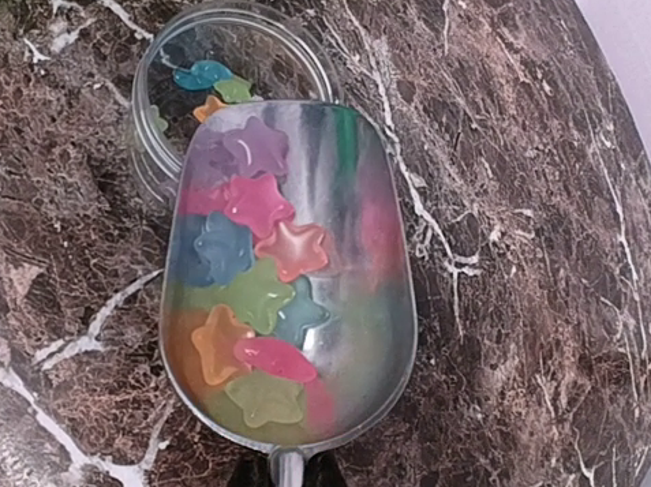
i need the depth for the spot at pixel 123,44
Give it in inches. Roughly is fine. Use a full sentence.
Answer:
The estimated depth of the spot at pixel 123,44 from the camera is 8 inches.
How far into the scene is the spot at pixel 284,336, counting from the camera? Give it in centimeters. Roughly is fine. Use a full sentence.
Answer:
In this image, the depth of the spot at pixel 284,336 is roughly 10 centimeters.
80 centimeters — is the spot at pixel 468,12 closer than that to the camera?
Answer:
yes
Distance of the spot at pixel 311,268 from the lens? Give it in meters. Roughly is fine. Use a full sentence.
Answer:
The spot at pixel 311,268 sits 0.11 meters from the camera.
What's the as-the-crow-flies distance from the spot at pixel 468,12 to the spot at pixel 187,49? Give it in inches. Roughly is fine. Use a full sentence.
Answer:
The direct distance between the spot at pixel 468,12 and the spot at pixel 187,49 works out to 9 inches.
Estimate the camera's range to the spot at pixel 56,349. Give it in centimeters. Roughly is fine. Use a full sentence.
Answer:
Looking through the camera, the spot at pixel 56,349 is about 18 centimeters away.
